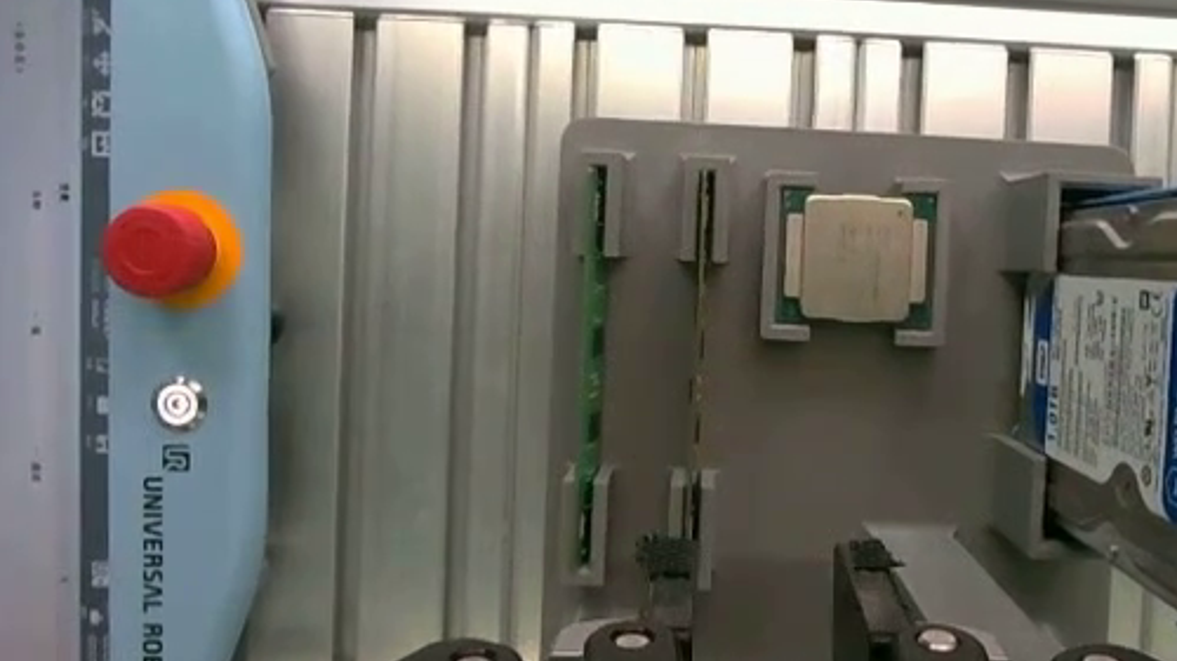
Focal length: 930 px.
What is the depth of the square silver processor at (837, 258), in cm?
32.2
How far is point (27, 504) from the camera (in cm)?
30.2
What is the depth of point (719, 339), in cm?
33.2
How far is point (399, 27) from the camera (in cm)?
33.3
